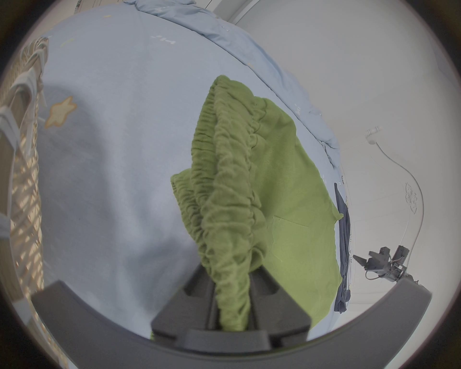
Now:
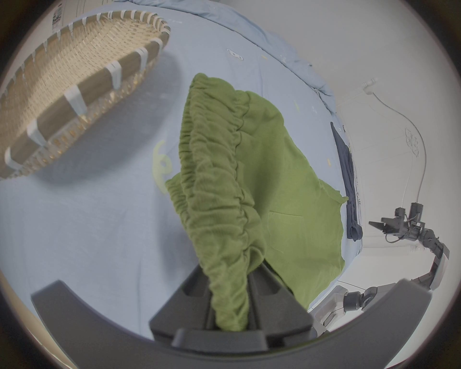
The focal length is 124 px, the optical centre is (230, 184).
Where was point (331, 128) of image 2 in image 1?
[334, 191]
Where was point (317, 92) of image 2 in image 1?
[324, 145]
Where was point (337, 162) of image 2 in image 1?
[337, 237]
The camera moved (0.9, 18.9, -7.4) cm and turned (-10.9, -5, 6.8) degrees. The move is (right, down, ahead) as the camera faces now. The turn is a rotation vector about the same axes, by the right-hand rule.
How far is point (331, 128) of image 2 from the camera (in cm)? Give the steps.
Same point in image 1: (334, 191)
Lens distortion: too large to triangulate
Estimated depth ≈ 52.8 cm
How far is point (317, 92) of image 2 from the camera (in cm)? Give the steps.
Same point in image 1: (324, 145)
Lens distortion: too large to triangulate
Estimated depth ≈ 59.1 cm
